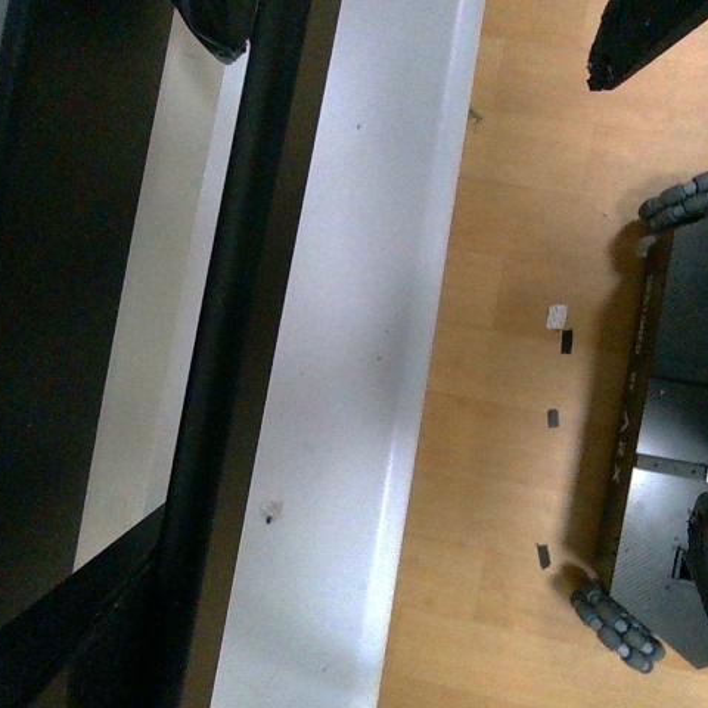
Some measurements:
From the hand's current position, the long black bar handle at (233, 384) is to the left.
